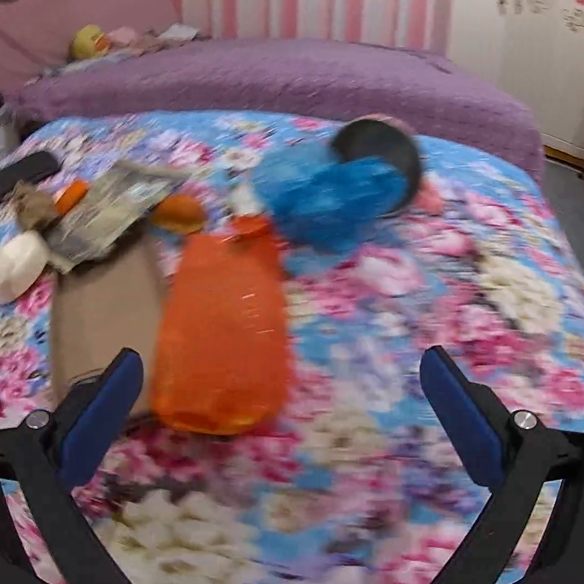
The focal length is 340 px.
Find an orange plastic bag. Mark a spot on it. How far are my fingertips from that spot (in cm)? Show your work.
Where the fingertips would meet: at (282, 343), depth ≈ 12.9 cm
Orange plastic bag: at (222, 363), depth ≈ 14.3 cm
Ahead = object depth - fingertip depth = 14.3 - 12.9 = 1.4 cm
Right of the fingertips ≈ -2.6 cm
Down from the fingertips ≈ 1.4 cm
Total distance = √(ahead² + right² + down²) = √(1.4² + (-2.6)² + 1.4²) = 3.3 cm
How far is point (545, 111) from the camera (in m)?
1.712
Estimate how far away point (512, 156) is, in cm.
78.5
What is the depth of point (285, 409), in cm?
14.0
